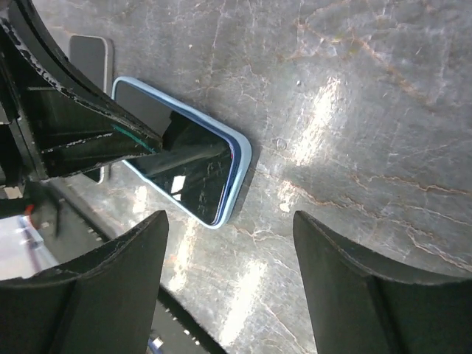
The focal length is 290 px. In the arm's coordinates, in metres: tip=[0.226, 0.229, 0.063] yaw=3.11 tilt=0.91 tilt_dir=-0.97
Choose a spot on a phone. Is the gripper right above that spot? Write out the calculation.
Phone: at (200, 169)
Spot straight below the gripper: (280, 197)
Offset right in the picture ~ -0.058 m
Offset up in the picture ~ 0.016 m
Picture right, in the arm's axes = (cos(yaw), sin(yaw)) = (cos(3.11), sin(3.11)) = (-1.000, 0.032)
Picture up, in the arm's axes = (-sin(yaw), cos(yaw)) = (-0.032, -1.000)
Move = offset right * picture right + offset up * picture up = -0.058 * (-1.000, 0.032) + 0.016 * (-0.032, -1.000) = (0.057, -0.018) m
Target = tip + move = (0.226, 0.229) + (0.057, -0.018) = (0.283, 0.211) m
Distance to move = sqrt(0.057**2 + (-0.018)**2) = 0.060 m
Lined up (within 0.02 m)? 0.060 >= 0.02, so no
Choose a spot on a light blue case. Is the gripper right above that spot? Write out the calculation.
Light blue case: at (205, 121)
Spot straight below the gripper: (280, 197)
Offset right in the picture ~ -0.053 m
Offset up in the picture ~ 0.050 m
Picture right, in the arm's axes = (cos(yaw), sin(yaw)) = (cos(3.11), sin(3.11)) = (-1.000, 0.032)
Picture up, in the arm's axes = (-sin(yaw), cos(yaw)) = (-0.032, -1.000)
Move = offset right * picture right + offset up * picture up = -0.053 * (-1.000, 0.032) + 0.050 * (-0.032, -1.000) = (0.051, -0.052) m
Target = tip + move = (0.226, 0.229) + (0.051, -0.052) = (0.277, 0.177) m
Distance to move = sqrt(0.051**2 + (-0.052)**2) = 0.073 m
Lined up (within 0.02 m)? 0.073 >= 0.02, so no
